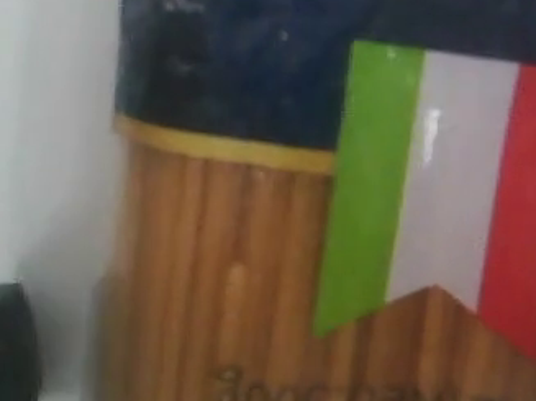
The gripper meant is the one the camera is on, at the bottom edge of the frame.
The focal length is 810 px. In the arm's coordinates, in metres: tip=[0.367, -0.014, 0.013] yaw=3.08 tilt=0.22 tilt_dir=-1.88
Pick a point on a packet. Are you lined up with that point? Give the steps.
Packet: at (240, 313)
Where the gripper would land: (362, 390)
Error right in the picture ≈ -0.017 m
Error up in the picture ≈ 0.018 m
Picture right, in the arm's axes = (cos(yaw), sin(yaw)) = (cos(3.08), sin(3.08)) = (-0.998, 0.062)
Picture up, in the arm's axes = (-sin(yaw), cos(yaw)) = (-0.062, -0.998)
Move = error right × picture right + error up × picture up = -0.017 × (-0.998, 0.062) + 0.018 × (-0.062, -0.998) = (0.016, -0.019) m
Goal = tip + move = (0.367, -0.014) + (0.016, -0.019) = (0.383, -0.033) m
Length of the move = √(0.016² + (-0.019)²) = 0.025 m
Lined up (within 0.02 m)? 0.025 ≥ 0.02, so no
